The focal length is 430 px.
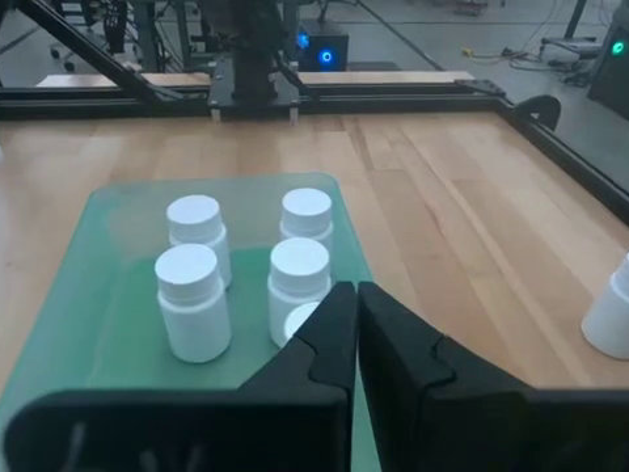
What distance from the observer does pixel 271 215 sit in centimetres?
36.3

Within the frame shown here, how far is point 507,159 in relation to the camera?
0.520 meters

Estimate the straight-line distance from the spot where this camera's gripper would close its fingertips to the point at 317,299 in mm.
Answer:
153

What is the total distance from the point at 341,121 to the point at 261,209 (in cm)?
28.6

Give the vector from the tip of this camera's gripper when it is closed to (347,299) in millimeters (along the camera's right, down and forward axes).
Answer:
(-4, -5, -16)

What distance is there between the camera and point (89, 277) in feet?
0.937

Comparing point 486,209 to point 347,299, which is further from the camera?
point 486,209

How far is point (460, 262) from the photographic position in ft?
1.199

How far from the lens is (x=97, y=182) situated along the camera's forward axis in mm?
448

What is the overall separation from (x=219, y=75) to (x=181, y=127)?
134 mm

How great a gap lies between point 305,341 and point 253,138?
49.6 cm

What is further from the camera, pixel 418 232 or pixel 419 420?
pixel 418 232

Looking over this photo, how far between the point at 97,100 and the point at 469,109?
1.746 ft

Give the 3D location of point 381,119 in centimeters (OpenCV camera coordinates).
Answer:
(9.6, -16.4, 60.3)

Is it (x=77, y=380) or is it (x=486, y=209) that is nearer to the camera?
(x=77, y=380)

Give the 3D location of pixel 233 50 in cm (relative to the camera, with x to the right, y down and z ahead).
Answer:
(-10.7, -24.7, 56.6)

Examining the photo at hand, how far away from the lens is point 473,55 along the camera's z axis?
11.823ft

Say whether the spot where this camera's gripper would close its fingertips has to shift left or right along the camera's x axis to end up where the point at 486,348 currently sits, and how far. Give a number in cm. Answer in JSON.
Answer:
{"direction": "right", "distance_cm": 10.9}

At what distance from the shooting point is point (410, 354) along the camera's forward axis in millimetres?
69

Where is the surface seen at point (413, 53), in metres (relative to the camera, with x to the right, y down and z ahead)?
(0.805, -1.485, 3.443)

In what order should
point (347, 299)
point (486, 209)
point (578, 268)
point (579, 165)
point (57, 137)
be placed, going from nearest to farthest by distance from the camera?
point (347, 299), point (578, 268), point (486, 209), point (579, 165), point (57, 137)

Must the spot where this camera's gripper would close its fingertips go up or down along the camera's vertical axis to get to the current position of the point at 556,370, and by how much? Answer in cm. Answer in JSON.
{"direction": "down", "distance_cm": 7.2}

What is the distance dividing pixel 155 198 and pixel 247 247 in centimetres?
8.5

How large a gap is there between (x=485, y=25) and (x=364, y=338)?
5.005 metres

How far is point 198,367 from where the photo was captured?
27.5cm

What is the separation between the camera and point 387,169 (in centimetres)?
49.0

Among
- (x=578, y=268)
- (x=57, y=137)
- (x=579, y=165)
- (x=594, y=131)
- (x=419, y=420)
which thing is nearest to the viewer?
(x=419, y=420)
